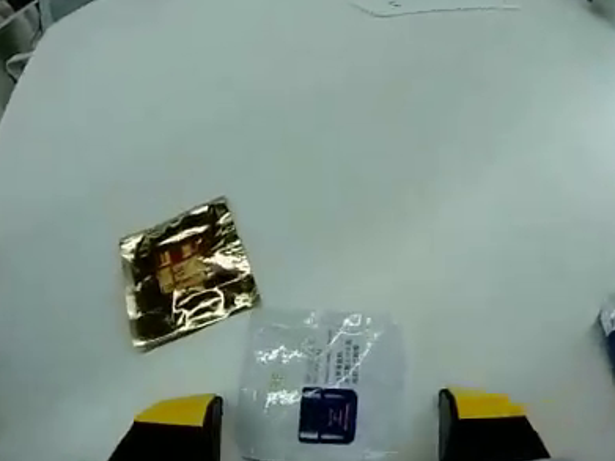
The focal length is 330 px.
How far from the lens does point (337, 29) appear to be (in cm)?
27.4

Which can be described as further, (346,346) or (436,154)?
(436,154)

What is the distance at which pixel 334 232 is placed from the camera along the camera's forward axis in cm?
15.9

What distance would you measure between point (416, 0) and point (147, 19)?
0.35 m

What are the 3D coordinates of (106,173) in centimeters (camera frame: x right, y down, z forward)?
(-13.5, -3.9, 19.2)

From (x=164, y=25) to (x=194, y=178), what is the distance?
11.10 inches

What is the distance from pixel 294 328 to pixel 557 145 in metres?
0.22

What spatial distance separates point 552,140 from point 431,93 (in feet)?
0.33

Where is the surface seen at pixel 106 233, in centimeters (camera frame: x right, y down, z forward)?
(-11.6, 0.1, 16.7)

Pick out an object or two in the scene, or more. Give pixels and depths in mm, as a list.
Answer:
- white table (405, 148): 186 mm
- gold foil sachet (187, 271): 151 mm
- blue label (329, 417): 115 mm

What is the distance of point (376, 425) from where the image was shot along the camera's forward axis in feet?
0.37

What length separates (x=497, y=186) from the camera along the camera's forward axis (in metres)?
0.17

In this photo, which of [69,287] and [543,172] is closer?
[69,287]

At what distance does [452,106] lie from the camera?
20.7cm

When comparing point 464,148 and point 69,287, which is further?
point 464,148

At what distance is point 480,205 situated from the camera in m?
0.16

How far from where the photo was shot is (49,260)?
16.0 cm

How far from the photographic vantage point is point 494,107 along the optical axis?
20.7 centimetres
